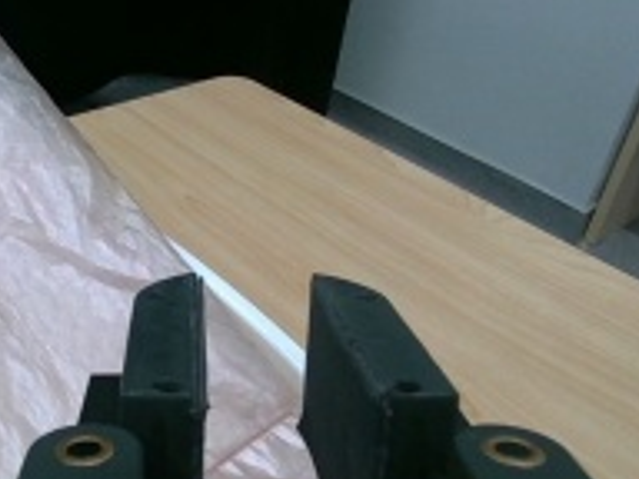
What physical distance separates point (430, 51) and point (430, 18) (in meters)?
0.073

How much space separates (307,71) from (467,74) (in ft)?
1.162

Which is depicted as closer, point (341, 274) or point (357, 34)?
point (341, 274)

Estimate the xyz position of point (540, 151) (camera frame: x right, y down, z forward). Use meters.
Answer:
(0.459, -0.184, 1.663)

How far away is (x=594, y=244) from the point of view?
1.663 metres

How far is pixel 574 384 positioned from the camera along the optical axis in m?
0.416

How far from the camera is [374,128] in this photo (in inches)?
73.63

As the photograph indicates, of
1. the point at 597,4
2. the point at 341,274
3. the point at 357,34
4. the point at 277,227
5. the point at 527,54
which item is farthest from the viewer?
the point at 357,34

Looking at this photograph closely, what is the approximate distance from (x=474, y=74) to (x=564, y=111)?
0.698ft

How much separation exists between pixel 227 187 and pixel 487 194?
4.058 ft

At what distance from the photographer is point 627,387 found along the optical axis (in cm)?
41.9

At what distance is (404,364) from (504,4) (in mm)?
1634

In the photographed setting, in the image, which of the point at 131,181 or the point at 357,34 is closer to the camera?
the point at 131,181

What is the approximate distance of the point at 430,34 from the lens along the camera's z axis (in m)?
1.732

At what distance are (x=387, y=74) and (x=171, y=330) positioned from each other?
1817 mm

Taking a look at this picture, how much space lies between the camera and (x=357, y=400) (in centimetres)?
8.1

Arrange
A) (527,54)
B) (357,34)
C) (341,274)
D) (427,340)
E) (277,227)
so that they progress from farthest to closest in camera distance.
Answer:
(357,34), (527,54), (277,227), (341,274), (427,340)

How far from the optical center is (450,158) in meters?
1.789

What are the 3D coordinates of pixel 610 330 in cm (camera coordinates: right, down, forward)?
(16.9, 5.5, 46.0)

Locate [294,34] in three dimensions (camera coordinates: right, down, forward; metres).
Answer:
(-0.060, -0.433, 1.580)

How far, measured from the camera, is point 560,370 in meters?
0.423

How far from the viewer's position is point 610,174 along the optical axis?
158.8cm

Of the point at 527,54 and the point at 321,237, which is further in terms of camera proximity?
the point at 527,54
